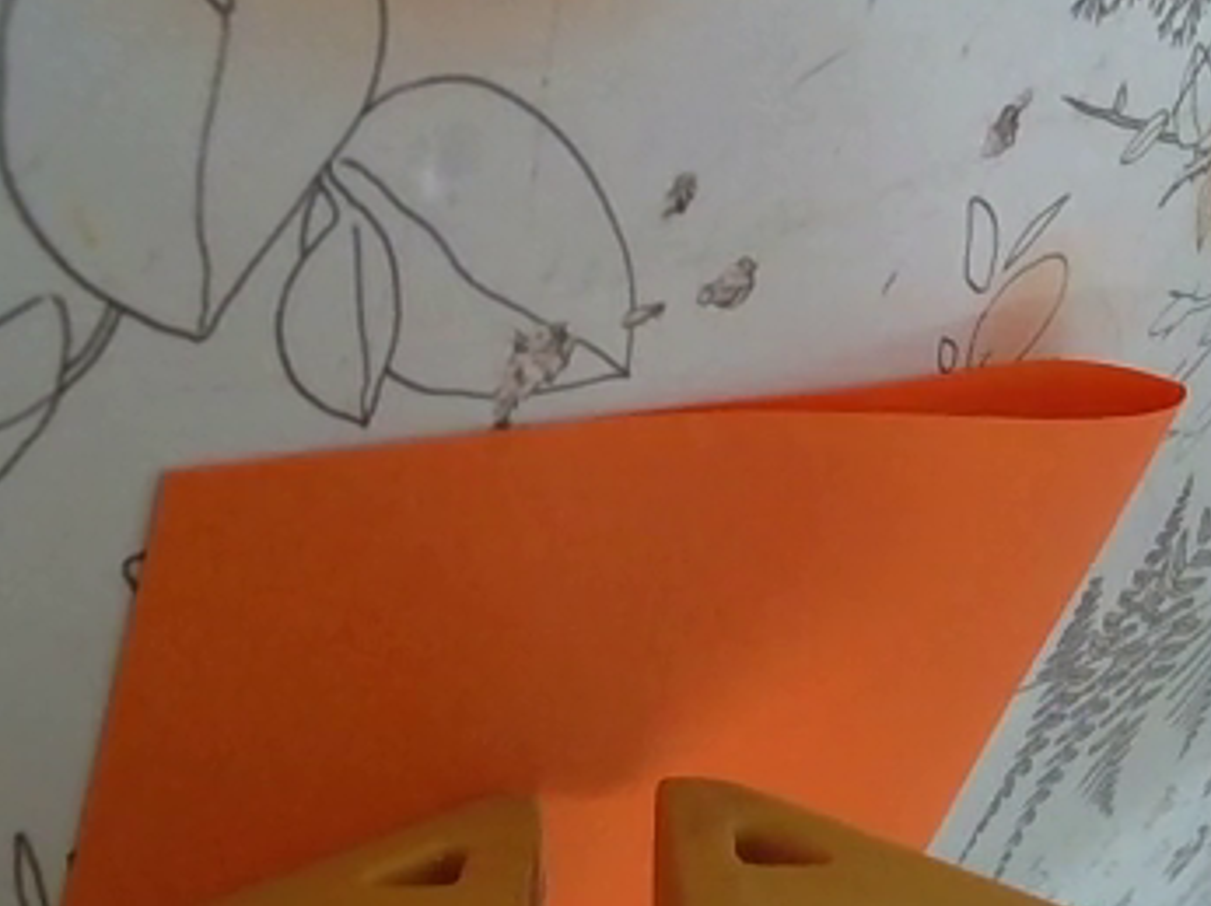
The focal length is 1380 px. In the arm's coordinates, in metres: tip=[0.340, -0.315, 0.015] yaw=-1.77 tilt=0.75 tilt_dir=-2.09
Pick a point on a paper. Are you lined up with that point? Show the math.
Paper: pixel (586, 585)
Where the gripper would land, going straight down: (586, 841)
Gap right in the picture ~ 0.001 m
Gap up in the picture ~ 0.024 m
Picture right, in the arm's axes = (cos(yaw), sin(yaw)) = (cos(-1.77), sin(-1.77)) = (-0.198, -0.980)
Picture up, in the arm's axes = (-sin(yaw), cos(yaw)) = (0.980, -0.198)
Move = gap right * picture right + gap up * picture up = 0.001 * (-0.198, -0.980) + 0.024 * (0.980, -0.198) = (0.023, -0.006) m
Goal = tip + move = (0.340, -0.315) + (0.023, -0.006) = (0.363, -0.321) m
Distance to move = sqrt(0.023**2 + (-0.006)**2) = 0.024 m
Lined up (within 0.02 m)? 0.024 >= 0.02, so no
